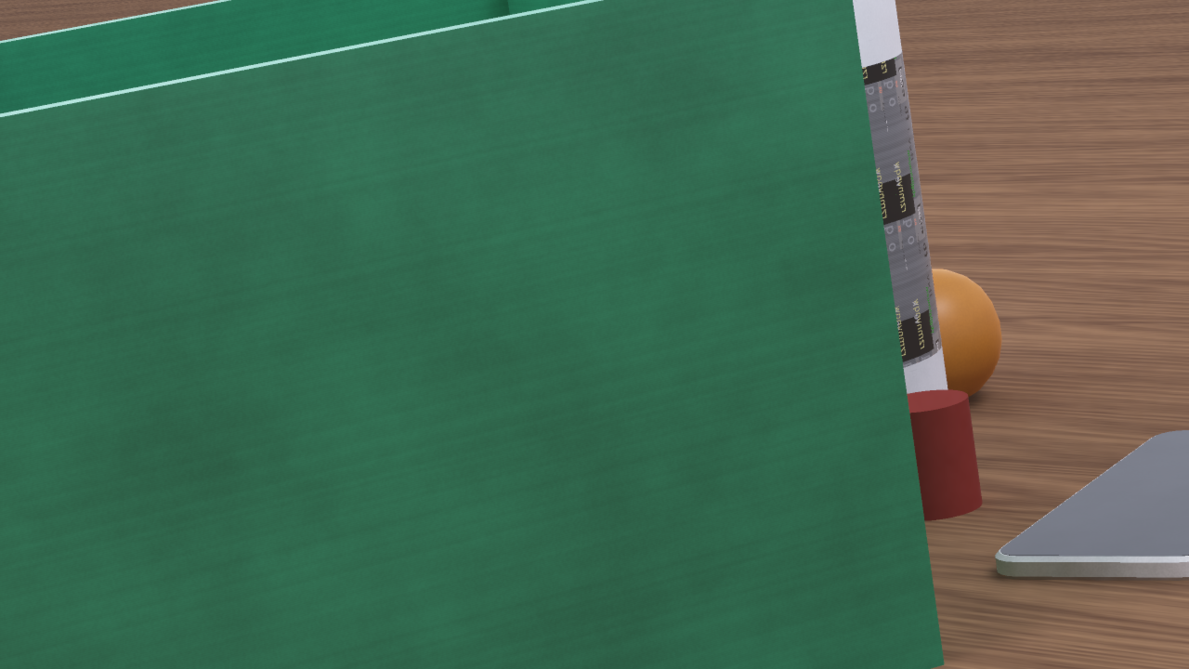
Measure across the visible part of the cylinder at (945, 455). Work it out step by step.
True span ≈ 4.7 cm
Edge pixels: (936, 390), (954, 516)
Span in the image = sqrt((954 - 936)^2 + (516 - 390)^2) = 127 px
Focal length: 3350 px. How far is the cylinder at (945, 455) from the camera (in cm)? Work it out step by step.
Distance from the camera = focal length * true span / span in the image = 3350 * 4.7 / 127 = 124.0 cm
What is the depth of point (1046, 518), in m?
1.147
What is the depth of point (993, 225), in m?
1.769
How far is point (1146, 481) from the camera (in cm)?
117.3
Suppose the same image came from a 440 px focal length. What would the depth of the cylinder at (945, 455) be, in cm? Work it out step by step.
Distance from the camera = focal length * true span / span in the image = 440 * 4.7 / 127 = 16.3 cm
